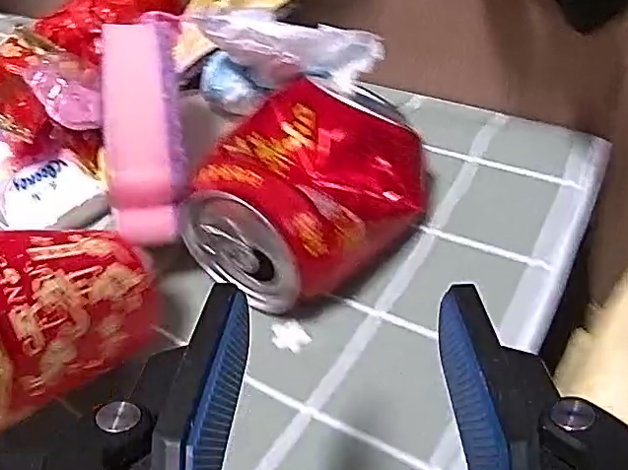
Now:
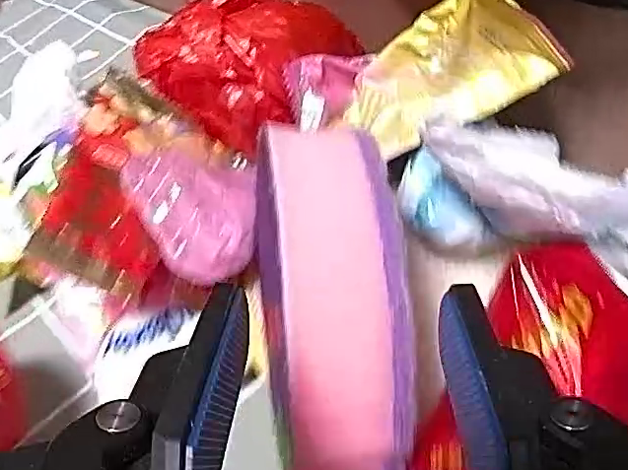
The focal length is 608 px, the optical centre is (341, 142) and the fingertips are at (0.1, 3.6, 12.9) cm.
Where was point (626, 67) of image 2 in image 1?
out of view
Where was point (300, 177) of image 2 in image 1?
[113, 43]
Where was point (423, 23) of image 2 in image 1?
out of view
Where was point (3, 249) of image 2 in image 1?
out of view
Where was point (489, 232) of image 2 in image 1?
[254, 89]
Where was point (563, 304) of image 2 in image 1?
[295, 117]
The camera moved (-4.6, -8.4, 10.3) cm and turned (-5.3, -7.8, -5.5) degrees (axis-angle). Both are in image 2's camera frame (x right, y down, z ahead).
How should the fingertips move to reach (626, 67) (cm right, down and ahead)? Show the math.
Same point in image 1: out of view, so can't triangulate
Depth ≈ 21.4 cm
Right of the camera ≈ 10.9 cm
Down from the camera ≈ -2.9 cm
Offset = (right, down, depth) - fingertips = (10.9, -2.9, 21.4) - (0.1, 3.6, 12.9) = (10.8, -6.5, 8.5) cm
Between the fingers? no
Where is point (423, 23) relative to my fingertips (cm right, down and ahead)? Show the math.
Same point in image 1: out of view, so can't triangulate
Depth ≈ 22.2 cm
Right of the camera = (x - centre x) × depth / focal length = (423 - 341) × 22.2 / 608 = 3.0 cm
Down from the camera = (y - centre y) × depth / focal length = (23 - 142) × 22.2 / 608 = -4.3 cm
Offset = (right, down, depth) - fingertips = (3.0, -4.3, 22.2) - (0.1, 3.6, 12.9) = (2.9, -7.9, 9.3) cm
Between the fingers? no
